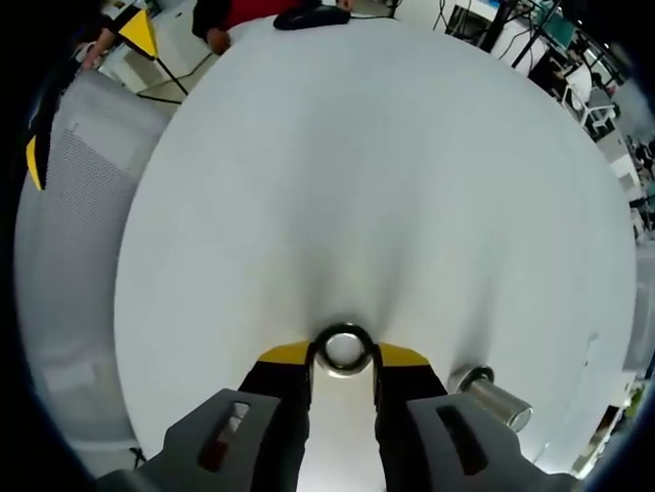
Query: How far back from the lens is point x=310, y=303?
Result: 12.5 cm
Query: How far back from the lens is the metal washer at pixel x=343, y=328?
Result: 12.1 cm
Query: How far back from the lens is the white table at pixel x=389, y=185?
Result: 13.6 cm
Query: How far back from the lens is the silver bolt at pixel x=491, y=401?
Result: 7.5 cm
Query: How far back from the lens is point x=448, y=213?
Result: 13.3 cm
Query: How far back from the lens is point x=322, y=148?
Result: 14.1 cm
